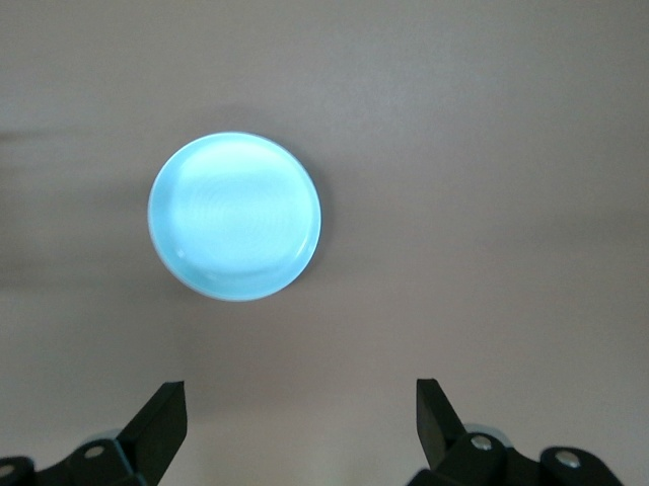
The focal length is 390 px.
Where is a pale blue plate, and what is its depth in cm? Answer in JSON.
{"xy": [235, 205], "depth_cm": 43.7}
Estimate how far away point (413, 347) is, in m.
0.49
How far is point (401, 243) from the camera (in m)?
0.46
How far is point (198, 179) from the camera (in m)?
0.43
